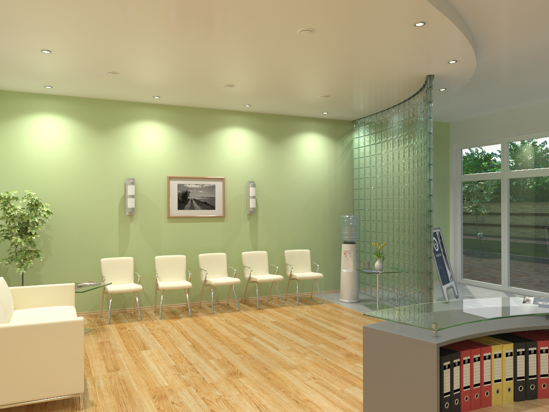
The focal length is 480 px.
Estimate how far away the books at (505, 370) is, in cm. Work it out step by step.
Opposite edges: (490, 336), (505, 403)
Actual size ≈ 34.2 cm
Size in the image = √((505 − 490)² + (403 − 336)²) = 69 px
Depth = focal length × actual size / size in the image = 480 × 34.2 / 69 = 237.9 cm
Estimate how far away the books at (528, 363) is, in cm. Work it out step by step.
Opposite edges: (512, 333), (529, 400)
Actual size ≈ 34.8 cm
Size in the image = √((529 − 512)² + (400 − 333)²) = 69 px
Depth = focal length × actual size / size in the image = 480 × 34.8 / 69 = 242.1 cm
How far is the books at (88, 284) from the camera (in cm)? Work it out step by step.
Opposite edges: (75, 285), (98, 282)
Actual size ≈ 31.9 cm
Size in the image = √((98 − 75)² + (285 − 282)²) = 23 px
Depth = focal length × actual size / size in the image = 480 × 31.9 / 23 = 665.7 cm
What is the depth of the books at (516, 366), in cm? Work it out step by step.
Opposite edges: (507, 333), (519, 401)
Actual size ≈ 34.6 cm
Size in the image = √((519 − 507)² + (401 − 333)²) = 69 px
Depth = focal length × actual size / size in the image = 480 × 34.6 / 69 = 240.7 cm
